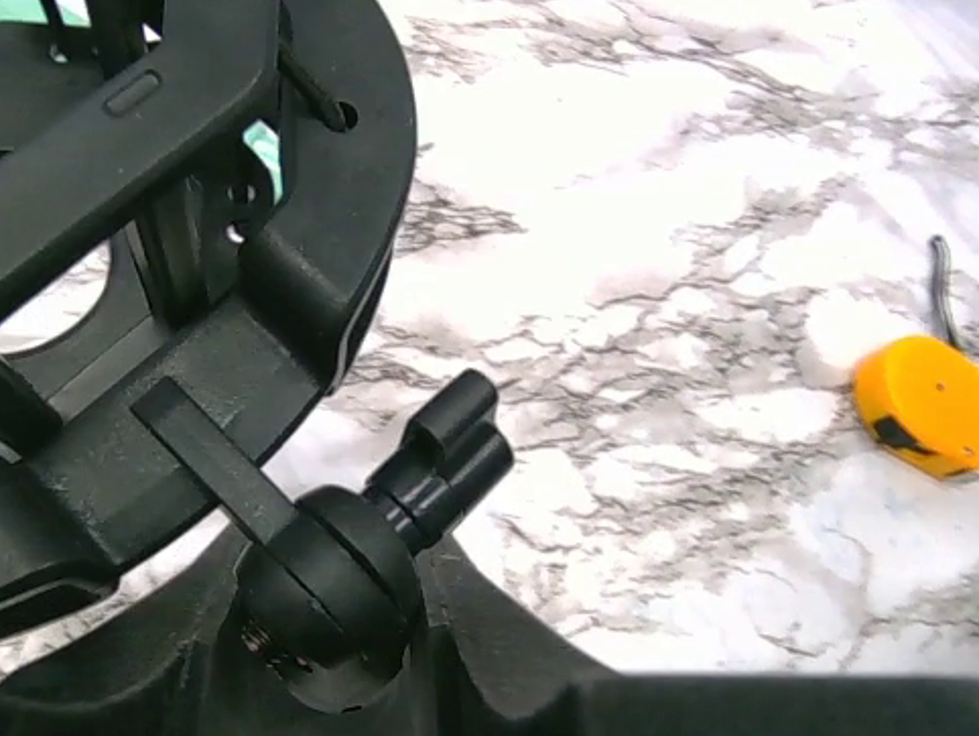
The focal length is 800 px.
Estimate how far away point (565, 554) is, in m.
0.301
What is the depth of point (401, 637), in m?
0.108
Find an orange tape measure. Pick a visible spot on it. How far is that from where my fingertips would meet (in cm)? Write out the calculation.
Where the fingertips would meet: at (343, 529), depth ≈ 14.9 cm
Orange tape measure: at (921, 389), depth ≈ 34.8 cm
Forward = object depth - fingertip depth = 34.8 - 14.9 = 19.9 cm
Right of the fingertips ≈ 24.7 cm
Down from the fingertips ≈ -3.6 cm
Straight-line distance = √(forward² + right² + down²) = √(19.9² + 24.7² + (-3.6)²) = 31.9 cm
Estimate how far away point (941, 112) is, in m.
0.454
